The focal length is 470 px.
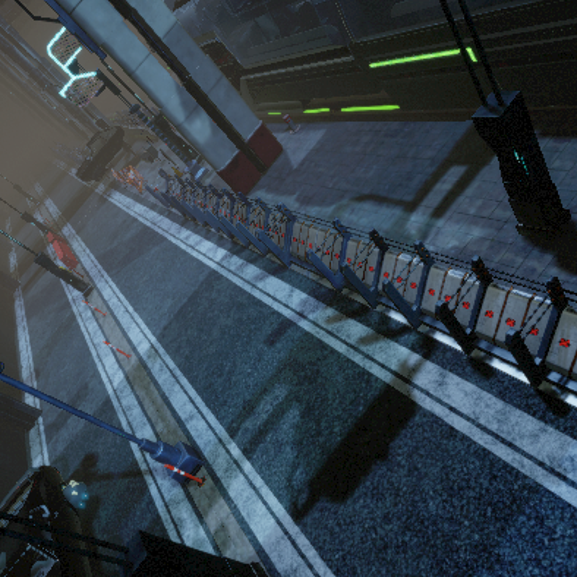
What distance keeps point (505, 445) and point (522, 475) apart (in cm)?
45

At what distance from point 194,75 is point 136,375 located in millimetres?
9014

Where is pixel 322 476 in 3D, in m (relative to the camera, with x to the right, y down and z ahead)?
(0.59, 3.21, 7.57)

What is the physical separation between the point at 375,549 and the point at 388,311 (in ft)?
14.2

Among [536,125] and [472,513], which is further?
[536,125]

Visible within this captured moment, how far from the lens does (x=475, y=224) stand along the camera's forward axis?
29.4 ft

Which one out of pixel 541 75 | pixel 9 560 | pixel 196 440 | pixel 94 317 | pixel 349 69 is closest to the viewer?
pixel 9 560

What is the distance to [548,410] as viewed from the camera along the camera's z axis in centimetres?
596

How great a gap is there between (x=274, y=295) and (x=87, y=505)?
7161 mm

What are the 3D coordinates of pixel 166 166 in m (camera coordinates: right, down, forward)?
(-6.28, -6.13, 25.71)

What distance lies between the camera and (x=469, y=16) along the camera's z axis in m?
5.76

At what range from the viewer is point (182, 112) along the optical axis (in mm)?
14993

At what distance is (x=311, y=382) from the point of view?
9.14m

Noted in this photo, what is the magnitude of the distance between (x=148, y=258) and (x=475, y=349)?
14.9 metres

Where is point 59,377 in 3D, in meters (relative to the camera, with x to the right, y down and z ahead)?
(-8.66, 3.46, 17.90)

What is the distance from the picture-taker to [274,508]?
7786 mm

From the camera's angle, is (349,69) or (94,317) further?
(94,317)

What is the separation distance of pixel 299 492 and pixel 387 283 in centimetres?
385

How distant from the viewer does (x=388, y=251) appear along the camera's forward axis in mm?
8926

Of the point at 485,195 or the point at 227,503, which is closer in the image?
the point at 227,503

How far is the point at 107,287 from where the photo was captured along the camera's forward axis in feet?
66.8

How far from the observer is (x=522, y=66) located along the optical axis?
9252mm

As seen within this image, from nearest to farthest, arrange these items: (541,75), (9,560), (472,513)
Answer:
(472,513) → (9,560) → (541,75)
